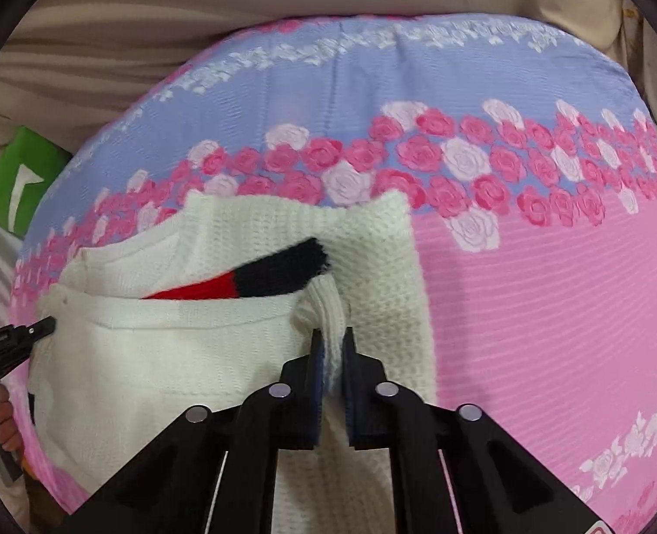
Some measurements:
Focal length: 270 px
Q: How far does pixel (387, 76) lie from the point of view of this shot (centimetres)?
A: 20.5 centimetres.
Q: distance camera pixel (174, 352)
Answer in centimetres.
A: Pixel (174, 352) sits about 14.9 centimetres away.
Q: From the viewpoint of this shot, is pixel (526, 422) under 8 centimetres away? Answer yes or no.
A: No.
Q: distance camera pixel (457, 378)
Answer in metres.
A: I'd say 0.129 metres.
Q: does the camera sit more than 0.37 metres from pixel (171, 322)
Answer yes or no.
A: No.
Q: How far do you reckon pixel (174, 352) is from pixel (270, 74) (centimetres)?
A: Straight line: 29.0 centimetres.
